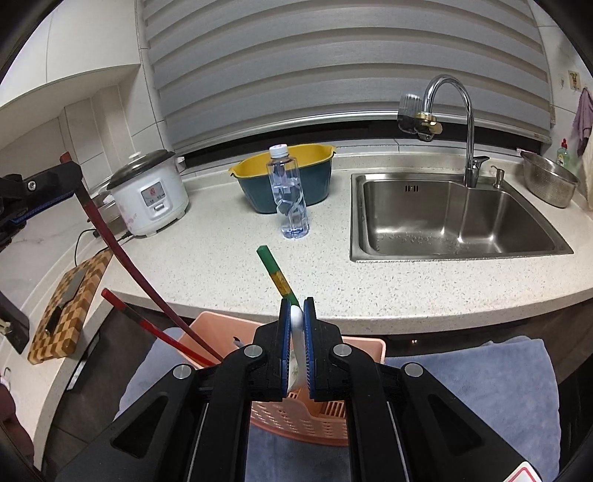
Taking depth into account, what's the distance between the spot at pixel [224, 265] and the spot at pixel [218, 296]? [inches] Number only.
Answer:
3.2
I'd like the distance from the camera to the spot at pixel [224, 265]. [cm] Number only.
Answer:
43.0
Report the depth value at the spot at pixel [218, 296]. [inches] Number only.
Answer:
14.4
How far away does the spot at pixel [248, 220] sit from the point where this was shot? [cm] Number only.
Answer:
56.5
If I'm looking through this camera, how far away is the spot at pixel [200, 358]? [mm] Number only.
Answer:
198
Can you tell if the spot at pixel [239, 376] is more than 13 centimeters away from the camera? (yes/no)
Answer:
No
